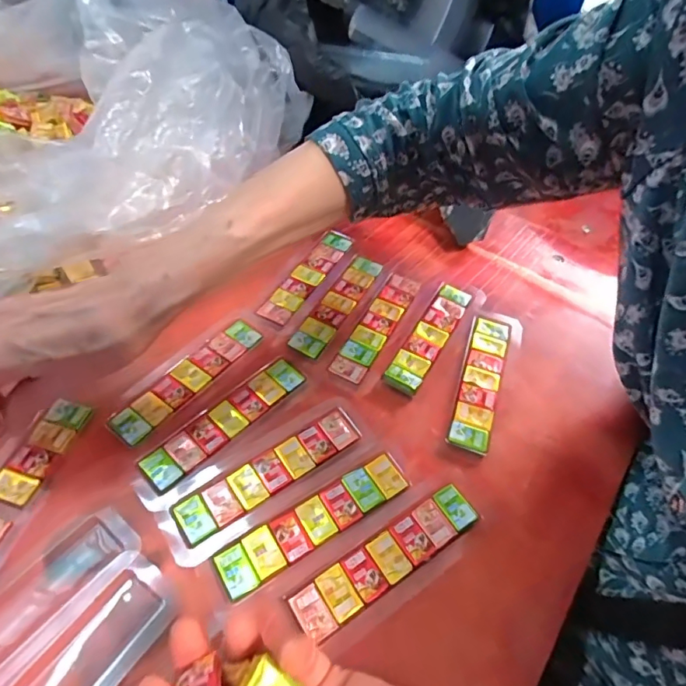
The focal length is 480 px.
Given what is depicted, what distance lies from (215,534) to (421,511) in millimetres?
122

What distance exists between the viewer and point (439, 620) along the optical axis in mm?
264

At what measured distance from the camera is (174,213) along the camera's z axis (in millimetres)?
371

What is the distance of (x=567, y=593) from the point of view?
0.27m

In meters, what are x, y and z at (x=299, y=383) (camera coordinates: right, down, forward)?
(-0.031, 0.029, 0.341)

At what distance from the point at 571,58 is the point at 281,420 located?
26.1cm

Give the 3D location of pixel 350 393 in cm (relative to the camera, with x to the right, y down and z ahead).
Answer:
(0.5, 3.6, 34.0)

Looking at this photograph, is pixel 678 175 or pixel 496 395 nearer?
pixel 678 175

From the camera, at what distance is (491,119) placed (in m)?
0.27

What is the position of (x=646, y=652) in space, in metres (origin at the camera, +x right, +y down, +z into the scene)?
(0.189, 0.193, 0.298)

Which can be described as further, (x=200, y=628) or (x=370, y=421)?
(x=370, y=421)

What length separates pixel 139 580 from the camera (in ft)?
0.84

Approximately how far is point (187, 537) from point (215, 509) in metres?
0.02

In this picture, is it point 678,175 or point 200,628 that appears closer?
point 200,628

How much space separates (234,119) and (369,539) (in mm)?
352

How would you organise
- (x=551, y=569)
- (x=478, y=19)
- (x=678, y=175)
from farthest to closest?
(x=478, y=19) > (x=551, y=569) > (x=678, y=175)

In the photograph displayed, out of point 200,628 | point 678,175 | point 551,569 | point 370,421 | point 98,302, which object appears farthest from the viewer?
point 370,421

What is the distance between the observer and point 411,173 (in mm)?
330

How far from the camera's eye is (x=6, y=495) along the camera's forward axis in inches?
11.05

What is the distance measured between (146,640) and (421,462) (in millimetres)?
184

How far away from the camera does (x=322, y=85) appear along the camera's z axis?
0.44m

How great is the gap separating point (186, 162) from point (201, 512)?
256 mm

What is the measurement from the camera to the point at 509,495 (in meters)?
0.30
